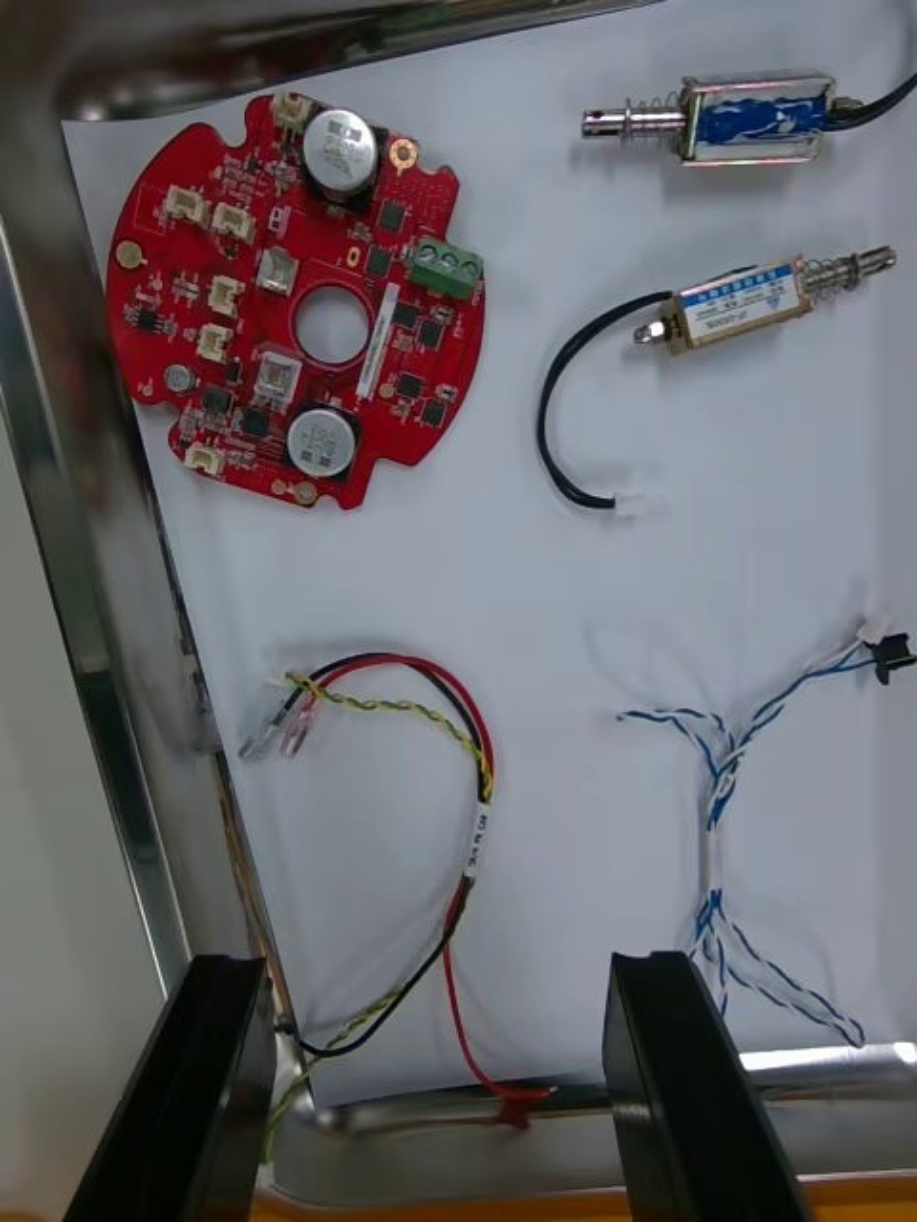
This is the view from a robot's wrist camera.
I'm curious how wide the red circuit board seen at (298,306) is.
9.2 cm

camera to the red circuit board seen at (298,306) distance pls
18.5 cm

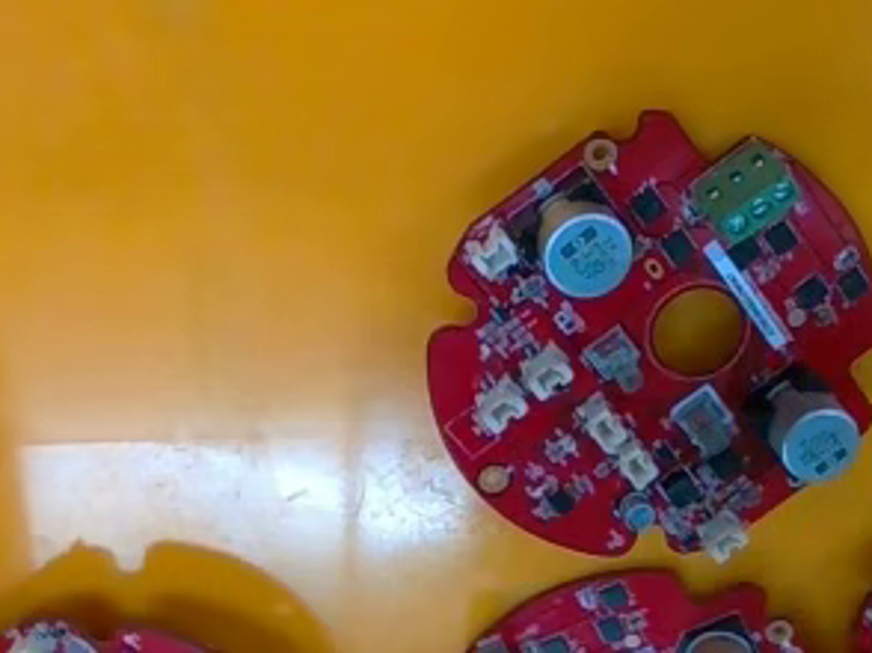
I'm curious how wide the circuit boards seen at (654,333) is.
9.0 cm

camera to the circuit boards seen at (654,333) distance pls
23.0 cm

